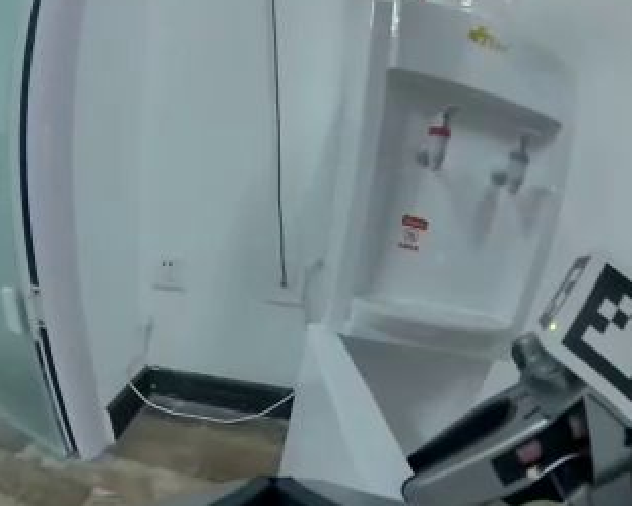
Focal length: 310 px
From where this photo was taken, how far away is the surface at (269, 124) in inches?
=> Approximately 25 inches.
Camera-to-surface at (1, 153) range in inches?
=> Looks like 13 inches.
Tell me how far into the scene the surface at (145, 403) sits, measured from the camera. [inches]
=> Its depth is about 27 inches.
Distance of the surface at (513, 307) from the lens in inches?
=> About 17 inches.
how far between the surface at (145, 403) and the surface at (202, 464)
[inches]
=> Best guess: 10 inches.
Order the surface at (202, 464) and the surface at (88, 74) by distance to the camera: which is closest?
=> The surface at (88, 74) is nearer.
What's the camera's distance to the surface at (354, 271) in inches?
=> Somewhere near 16 inches.
